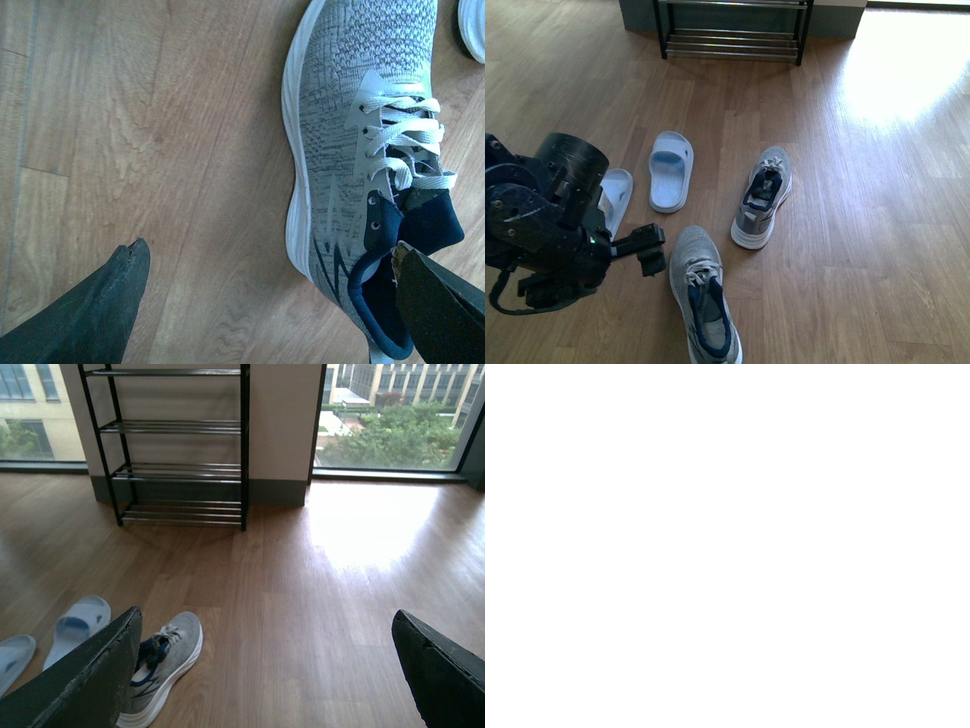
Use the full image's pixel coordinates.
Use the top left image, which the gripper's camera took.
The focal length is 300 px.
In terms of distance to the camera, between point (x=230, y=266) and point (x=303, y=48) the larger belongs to point (x=230, y=266).
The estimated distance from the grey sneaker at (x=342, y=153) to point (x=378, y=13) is 8.8 cm.
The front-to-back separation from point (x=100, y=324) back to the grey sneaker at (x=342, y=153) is 12.6 cm.
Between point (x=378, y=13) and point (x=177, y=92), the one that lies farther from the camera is point (x=177, y=92).
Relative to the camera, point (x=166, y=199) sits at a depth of 26.1 cm.
